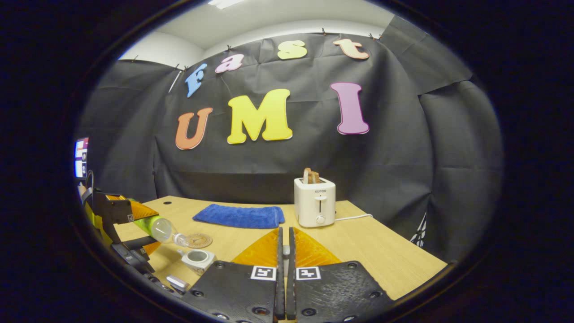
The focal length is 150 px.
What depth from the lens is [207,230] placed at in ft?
1.44

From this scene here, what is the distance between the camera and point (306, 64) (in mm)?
638

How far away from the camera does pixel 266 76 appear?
2.289 ft

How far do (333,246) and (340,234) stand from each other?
77mm

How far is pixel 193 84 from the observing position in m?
0.81

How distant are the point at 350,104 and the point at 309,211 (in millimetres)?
598

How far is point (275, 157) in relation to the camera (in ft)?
2.39

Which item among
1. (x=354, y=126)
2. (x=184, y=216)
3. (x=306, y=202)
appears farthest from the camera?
(x=354, y=126)

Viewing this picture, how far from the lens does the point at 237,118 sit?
2.470 ft

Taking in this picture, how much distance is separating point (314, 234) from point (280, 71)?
949mm

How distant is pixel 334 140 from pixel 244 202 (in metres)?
0.61

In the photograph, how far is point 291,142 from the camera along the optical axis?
70.3cm

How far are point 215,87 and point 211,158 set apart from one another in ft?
1.85

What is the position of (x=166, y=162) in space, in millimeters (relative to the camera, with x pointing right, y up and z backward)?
(-934, 117, -891)

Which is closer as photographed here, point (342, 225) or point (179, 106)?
point (342, 225)

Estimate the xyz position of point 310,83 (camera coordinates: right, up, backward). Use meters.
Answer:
(0.139, 0.555, -0.645)

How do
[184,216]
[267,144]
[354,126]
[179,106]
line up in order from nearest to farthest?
1. [184,216]
2. [354,126]
3. [267,144]
4. [179,106]

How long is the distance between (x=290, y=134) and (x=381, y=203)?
1.992ft

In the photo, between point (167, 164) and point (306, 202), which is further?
point (167, 164)

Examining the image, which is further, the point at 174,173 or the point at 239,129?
the point at 174,173

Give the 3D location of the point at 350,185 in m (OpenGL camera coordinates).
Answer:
(0.335, -0.058, -0.696)

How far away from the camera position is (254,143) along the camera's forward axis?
748 mm

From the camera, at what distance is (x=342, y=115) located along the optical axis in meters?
0.62
